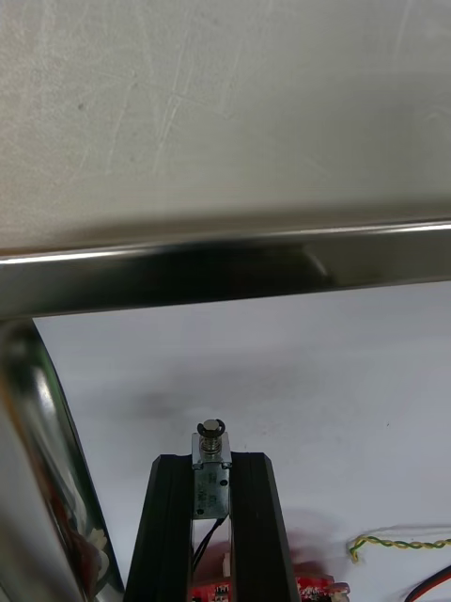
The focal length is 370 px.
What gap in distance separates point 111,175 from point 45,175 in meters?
0.015

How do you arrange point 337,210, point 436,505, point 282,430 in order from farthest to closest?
point 436,505 > point 282,430 > point 337,210

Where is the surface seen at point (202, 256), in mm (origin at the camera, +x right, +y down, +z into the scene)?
(-2, -6, 60)

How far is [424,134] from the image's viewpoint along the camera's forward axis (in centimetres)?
8.4

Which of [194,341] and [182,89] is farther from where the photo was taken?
[194,341]

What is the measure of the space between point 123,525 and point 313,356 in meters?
0.099

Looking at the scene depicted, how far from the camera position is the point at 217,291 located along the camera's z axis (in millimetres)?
63

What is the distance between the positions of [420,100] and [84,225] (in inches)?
3.21

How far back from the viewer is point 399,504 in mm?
149

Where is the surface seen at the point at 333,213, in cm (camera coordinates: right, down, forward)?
(2.9, -1.9, 9.1)

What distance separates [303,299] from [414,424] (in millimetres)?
69

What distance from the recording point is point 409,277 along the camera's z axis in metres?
0.065

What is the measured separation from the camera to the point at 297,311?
0.331 feet

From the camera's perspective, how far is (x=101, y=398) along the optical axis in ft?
0.358

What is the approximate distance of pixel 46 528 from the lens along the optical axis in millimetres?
116

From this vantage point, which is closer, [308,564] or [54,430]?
[54,430]

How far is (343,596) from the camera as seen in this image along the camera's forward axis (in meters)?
0.156

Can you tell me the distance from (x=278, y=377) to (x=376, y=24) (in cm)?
8.9

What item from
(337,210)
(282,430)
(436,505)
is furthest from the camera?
(436,505)

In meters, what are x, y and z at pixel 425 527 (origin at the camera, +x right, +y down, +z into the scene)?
(0.091, 0.102, 0.158)

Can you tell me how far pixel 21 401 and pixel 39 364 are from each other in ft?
0.036

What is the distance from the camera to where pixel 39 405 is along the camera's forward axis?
10.3cm
